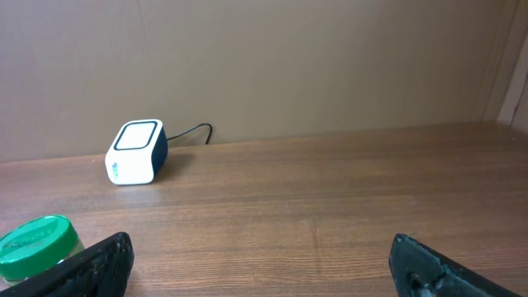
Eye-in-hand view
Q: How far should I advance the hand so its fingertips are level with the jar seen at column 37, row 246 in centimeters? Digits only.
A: 11.5
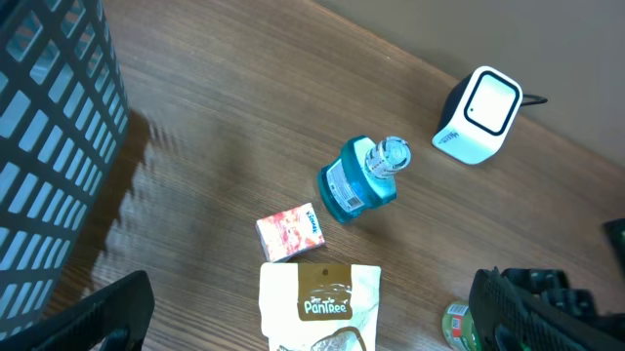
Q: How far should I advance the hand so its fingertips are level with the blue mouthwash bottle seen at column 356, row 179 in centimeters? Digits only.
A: 21.5
